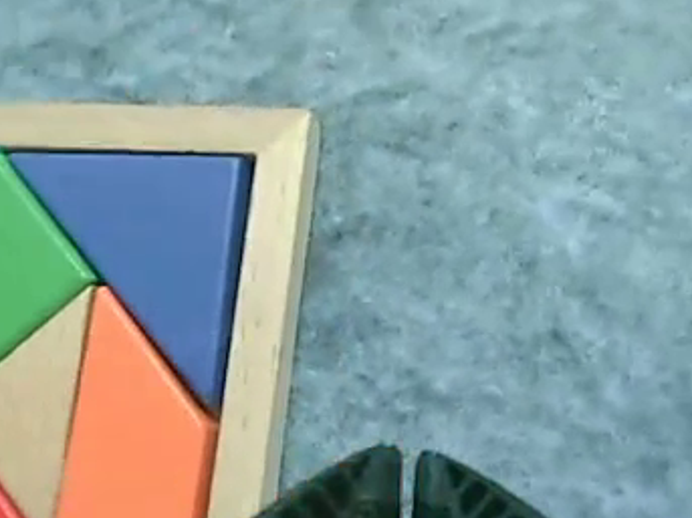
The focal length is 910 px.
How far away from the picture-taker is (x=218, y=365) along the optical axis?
0.17m

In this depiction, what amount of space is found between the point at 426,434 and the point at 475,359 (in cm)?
1.6

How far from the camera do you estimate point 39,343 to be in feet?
0.59

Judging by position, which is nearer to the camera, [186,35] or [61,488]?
[61,488]

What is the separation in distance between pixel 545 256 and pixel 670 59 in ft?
0.15

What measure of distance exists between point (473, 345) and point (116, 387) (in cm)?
6.6

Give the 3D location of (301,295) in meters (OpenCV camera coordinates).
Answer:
(-0.008, 0.007, 0.176)

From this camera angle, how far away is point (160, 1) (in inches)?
7.91

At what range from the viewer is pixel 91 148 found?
18.9 centimetres

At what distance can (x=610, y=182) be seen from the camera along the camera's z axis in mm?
167

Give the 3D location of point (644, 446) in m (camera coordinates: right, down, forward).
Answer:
(0.052, 0.033, 0.153)

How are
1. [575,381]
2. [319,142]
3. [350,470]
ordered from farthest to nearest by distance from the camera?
[319,142]
[575,381]
[350,470]

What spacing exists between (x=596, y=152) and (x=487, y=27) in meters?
0.03

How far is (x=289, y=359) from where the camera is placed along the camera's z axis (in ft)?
0.56

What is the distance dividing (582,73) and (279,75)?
61mm

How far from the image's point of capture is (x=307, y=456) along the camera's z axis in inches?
6.59

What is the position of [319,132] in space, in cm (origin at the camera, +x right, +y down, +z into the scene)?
(-0.5, -2.5, 18.3)

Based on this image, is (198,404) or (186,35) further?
(186,35)

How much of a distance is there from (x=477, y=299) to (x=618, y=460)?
0.04 m

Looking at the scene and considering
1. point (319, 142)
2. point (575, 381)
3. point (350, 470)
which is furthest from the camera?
point (319, 142)

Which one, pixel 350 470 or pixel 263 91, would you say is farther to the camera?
pixel 263 91

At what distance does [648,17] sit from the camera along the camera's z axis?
17.3 centimetres

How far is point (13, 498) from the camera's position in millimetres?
172
